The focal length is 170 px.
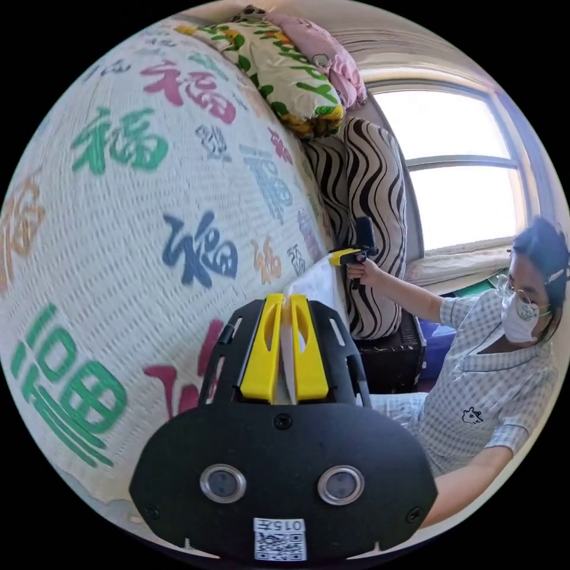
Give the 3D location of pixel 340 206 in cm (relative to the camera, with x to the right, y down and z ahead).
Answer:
(26.0, -41.9, 75.4)

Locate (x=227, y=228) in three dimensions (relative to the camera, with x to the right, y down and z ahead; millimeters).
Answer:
(-73, -72, 181)

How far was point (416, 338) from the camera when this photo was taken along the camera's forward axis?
695 mm

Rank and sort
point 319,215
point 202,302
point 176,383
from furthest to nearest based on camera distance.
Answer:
1. point 319,215
2. point 202,302
3. point 176,383

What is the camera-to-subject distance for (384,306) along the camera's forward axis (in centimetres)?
68.8

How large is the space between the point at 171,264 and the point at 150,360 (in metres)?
0.078

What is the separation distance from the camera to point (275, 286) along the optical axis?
25.6 centimetres

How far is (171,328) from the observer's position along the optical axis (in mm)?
111

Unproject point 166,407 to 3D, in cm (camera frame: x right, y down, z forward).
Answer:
(-9.5, 9.2, 8.9)

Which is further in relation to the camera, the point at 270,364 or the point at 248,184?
the point at 248,184

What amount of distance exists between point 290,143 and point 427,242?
4.300 ft

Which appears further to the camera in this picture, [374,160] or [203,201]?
[374,160]

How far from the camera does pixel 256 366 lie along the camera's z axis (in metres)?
0.071

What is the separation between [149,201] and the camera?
98mm

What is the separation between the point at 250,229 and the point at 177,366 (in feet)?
0.619

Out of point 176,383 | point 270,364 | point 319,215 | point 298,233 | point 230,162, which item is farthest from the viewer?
point 319,215

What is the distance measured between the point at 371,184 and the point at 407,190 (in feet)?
2.042

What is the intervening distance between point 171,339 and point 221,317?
5.6 centimetres

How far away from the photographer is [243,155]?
8.90 inches

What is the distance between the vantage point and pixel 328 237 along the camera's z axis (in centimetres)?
66.7

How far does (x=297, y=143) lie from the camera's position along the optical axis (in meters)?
0.590

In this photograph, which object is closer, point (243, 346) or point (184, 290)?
point (243, 346)

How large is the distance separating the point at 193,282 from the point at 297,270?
0.231 metres
